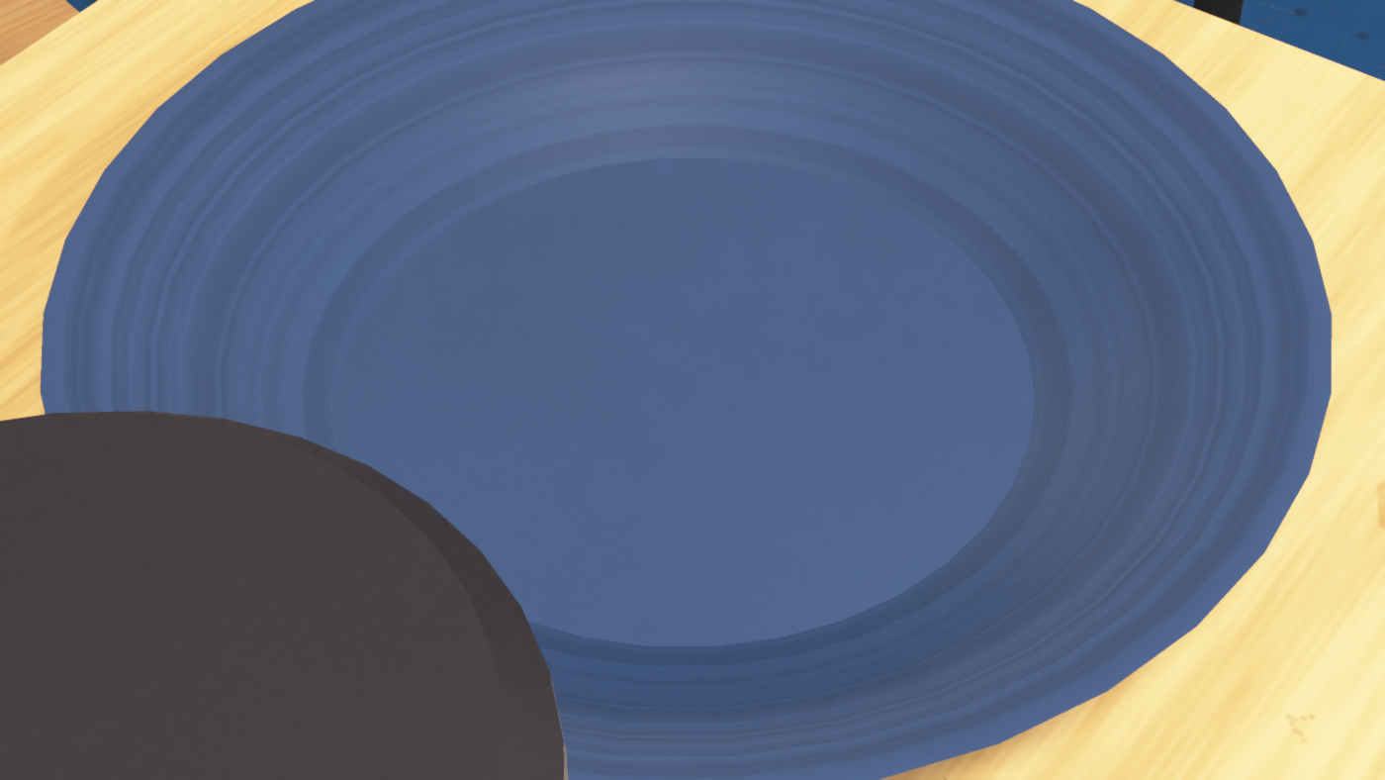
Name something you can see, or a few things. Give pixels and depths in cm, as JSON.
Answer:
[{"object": "plate", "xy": [742, 342], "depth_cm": 34.6}]

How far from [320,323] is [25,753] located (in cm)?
18.5

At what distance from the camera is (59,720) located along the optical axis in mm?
167

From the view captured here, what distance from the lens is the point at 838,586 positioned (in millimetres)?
313

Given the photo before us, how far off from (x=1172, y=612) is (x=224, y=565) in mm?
142

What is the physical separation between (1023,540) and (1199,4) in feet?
3.81

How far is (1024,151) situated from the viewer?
0.36 meters

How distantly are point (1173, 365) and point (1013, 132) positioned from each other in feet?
0.18

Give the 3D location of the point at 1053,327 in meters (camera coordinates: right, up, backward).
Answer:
(0.051, 0.009, -0.344)

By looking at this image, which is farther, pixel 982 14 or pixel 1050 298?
pixel 982 14

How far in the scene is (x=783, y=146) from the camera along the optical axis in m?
0.38

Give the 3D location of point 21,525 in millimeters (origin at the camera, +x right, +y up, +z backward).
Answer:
(-50, -10, -180)

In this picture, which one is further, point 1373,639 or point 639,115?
point 639,115

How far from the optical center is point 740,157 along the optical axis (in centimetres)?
37.5

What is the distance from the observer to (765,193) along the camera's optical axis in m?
0.37

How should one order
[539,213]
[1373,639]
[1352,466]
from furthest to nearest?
[539,213] > [1352,466] > [1373,639]

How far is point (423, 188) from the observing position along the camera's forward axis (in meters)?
0.37

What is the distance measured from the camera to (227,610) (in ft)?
0.57
